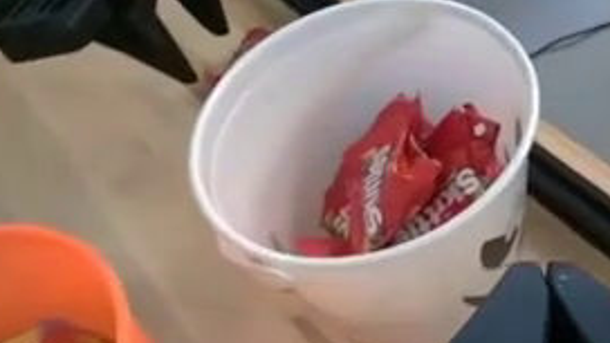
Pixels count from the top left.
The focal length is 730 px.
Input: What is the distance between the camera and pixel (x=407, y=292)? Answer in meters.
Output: 0.284 meters.
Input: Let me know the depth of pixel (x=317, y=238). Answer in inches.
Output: 14.1 inches.
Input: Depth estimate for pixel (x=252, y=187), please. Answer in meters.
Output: 0.346 meters.
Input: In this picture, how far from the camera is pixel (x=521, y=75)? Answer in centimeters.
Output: 29.7 centimeters.
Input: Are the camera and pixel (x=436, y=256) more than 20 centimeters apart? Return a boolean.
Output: True
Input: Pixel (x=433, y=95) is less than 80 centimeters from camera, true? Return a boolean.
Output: True
